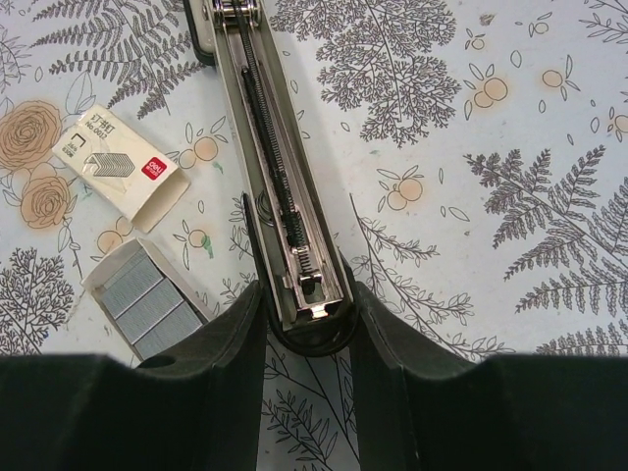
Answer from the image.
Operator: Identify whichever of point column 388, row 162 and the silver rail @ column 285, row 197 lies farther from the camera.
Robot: point column 388, row 162
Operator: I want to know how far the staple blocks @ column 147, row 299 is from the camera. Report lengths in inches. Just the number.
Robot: 5.9
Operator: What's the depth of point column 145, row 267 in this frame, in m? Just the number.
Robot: 0.154
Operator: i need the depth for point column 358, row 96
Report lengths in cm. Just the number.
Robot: 17.5
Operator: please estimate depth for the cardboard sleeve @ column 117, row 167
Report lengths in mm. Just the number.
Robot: 162
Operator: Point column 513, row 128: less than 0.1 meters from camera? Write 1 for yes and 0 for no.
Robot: 0
